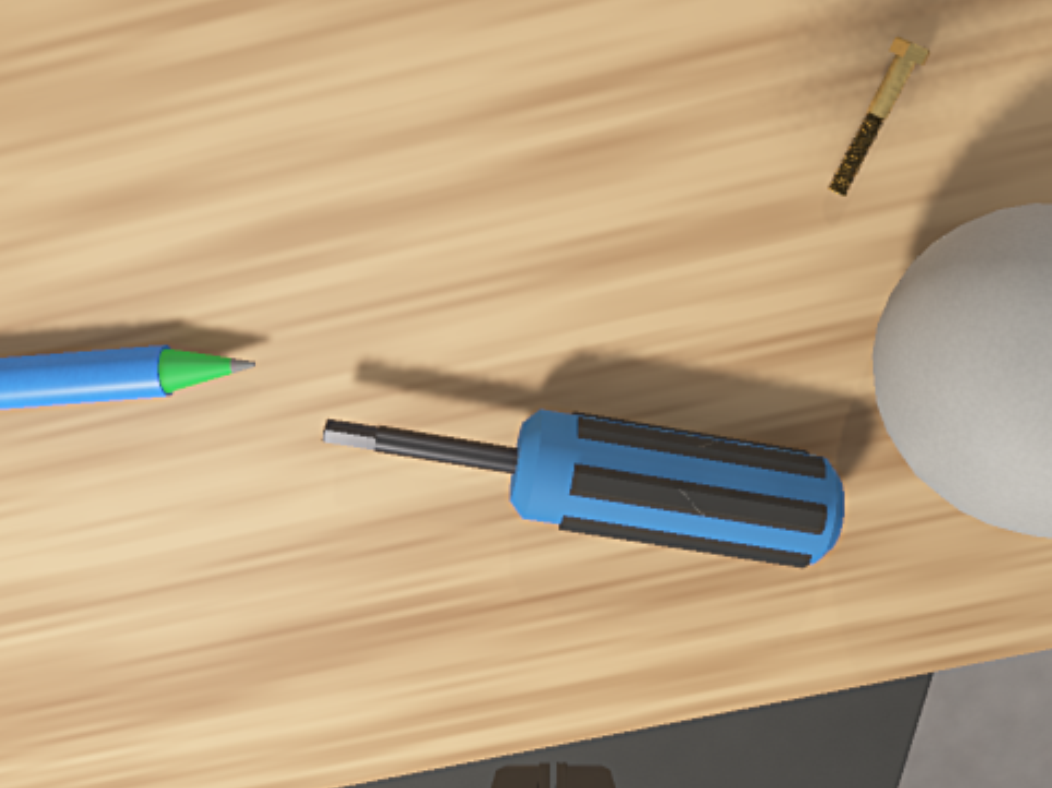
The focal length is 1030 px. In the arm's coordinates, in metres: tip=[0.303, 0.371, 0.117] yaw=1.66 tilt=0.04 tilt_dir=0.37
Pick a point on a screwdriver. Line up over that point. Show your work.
Screwdriver: pixel (647, 483)
Where the gripper would land: (548, 454)
Gap right in the image ≈ 0.019 m
Gap up in the image ≈ -0.006 m
Image right, in the arm's axes = (cos(yaw), sin(yaw)) = (cos(1.66), sin(1.66)) = (-0.089, 0.996)
Image up, in the arm's axes = (-sin(yaw), cos(yaw)) = (-0.996, -0.089)
Move = gap right × image right + gap up × image up = 0.019 × (-0.089, 0.996) + (-0.006) × (-0.996, -0.089) = (0.004, 0.019) m
Target = tip + move = (0.303, 0.371) + (0.004, 0.019) = (0.307, 0.390) m
Length of the move = √(0.004² + 0.019²) = 0.019 m
Lined up to begin with (within 0.02 m)? 0.019 < 0.02, so yes
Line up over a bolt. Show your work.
Bolt: pixel (878, 110)
Where the gripper would land: (548, 454)
Gap right in the image ≈ 0.059 m
Gap up in the image ≈ 0.061 m
Image right, in the arm's axes = (cos(yaw), sin(yaw)) = (cos(1.66), sin(1.66)) = (-0.089, 0.996)
Image up, in the arm's axes = (-sin(yaw), cos(yaw)) = (-0.996, -0.089)
Move = gap right × image right + gap up × image up = 0.059 × (-0.089, 0.996) + 0.061 × (-0.996, -0.089) = (-0.066, 0.053) m
Target = tip + move = (0.303, 0.371) + (-0.066, 0.053) = (0.237, 0.424) m
Length of the move = √((-0.066)² + 0.053²) = 0.085 m
Lined up to begin with (within 0.02 m)? 0.085 ≥ 0.02, so no
